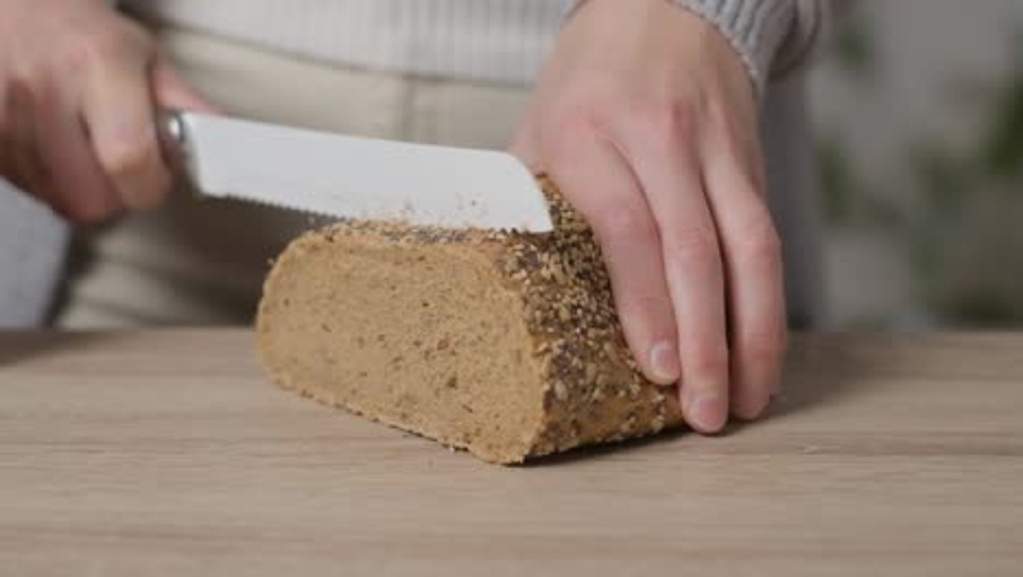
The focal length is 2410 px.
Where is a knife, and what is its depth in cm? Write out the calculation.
Pixel: (353, 173)
Endpoints: (165, 147), (545, 204)
Size in pixels = √((545 - 165)² + (204 - 147)²) = 384 px
True size ≈ 13.2 cm
Depth = focal length · true size / size in pixels = 2410 · 13.2 / 384 = 82.8 cm
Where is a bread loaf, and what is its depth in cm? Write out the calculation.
Pixel: (460, 335)
Endpoints: (263, 296), (674, 396)
Size in pixels = √((674 - 263)² + (396 - 296)²) = 423 px
True size ≈ 13.8 cm
Depth = focal length · true size / size in pixels = 2410 · 13.8 / 423 = 78.6 cm
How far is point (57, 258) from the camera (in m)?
0.989
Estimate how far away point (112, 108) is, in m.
0.892
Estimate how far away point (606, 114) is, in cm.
81.9
